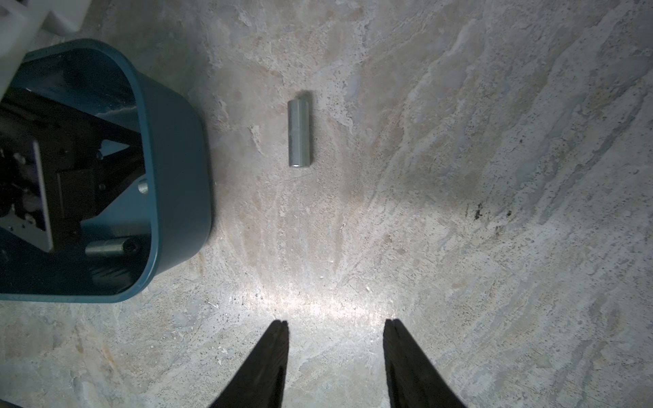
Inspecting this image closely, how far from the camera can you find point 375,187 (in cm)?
17.6

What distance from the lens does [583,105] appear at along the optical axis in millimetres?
146

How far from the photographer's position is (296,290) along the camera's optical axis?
0.643 ft

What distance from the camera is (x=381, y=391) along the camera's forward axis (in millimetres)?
187

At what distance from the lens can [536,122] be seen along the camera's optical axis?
0.498 feet

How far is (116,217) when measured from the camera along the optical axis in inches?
8.96

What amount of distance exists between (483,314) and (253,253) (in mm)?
186

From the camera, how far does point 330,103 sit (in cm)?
17.9

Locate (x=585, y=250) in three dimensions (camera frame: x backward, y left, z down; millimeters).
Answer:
(-151, -168, 30)

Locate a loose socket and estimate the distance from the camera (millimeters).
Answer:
(300,133), 172 millimeters

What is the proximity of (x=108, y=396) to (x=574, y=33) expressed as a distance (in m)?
0.51

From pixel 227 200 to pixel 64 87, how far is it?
148 millimetres

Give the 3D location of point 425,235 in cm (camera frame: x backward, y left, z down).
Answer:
(-17.1, -7.0, 2.3)

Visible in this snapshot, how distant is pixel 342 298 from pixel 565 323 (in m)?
0.15

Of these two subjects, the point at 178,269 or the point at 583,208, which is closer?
the point at 583,208

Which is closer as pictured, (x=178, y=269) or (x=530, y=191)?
(x=530, y=191)

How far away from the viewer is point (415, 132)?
0.549 feet

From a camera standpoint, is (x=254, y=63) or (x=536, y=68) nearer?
(x=536, y=68)
